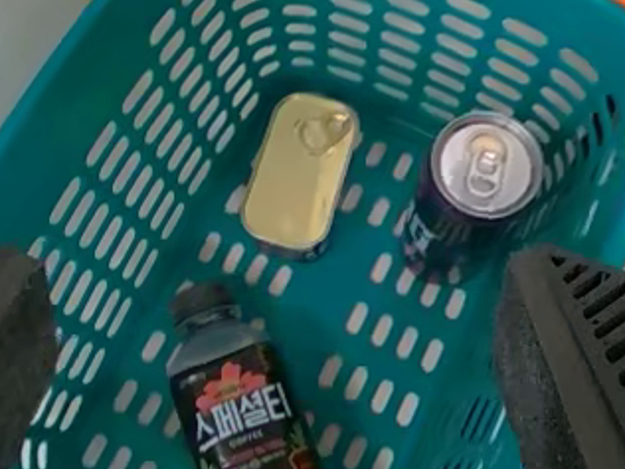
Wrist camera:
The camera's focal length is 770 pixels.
> Camera-wise, the spot at pixel (123, 52) or the spot at pixel (254, 125), which is closer?
spot at pixel (123, 52)
> Find the distance between the spot at pixel (123, 52) and the spot at pixel (143, 343). Use cm.
20.6
> Is the spot at pixel (143, 343) less than 70 centimetres from the camera? Write 1 for yes and 0 for no.
1
> What's the distance to the spot at pixel (444, 274) from the camera position? Use cm.
47.6
> what depth is the spot at pixel (400, 56) at
Use cm.
48.5
> What's the z-distance of the spot at pixel (339, 454) from the camera? Use cm.
48.4
> distance camera the spot at pixel (192, 157)
Use cm.
48.6
> Report the point-to-point distance between the spot at pixel (339, 454) and the spot at pixel (254, 125). Use cm.
22.6
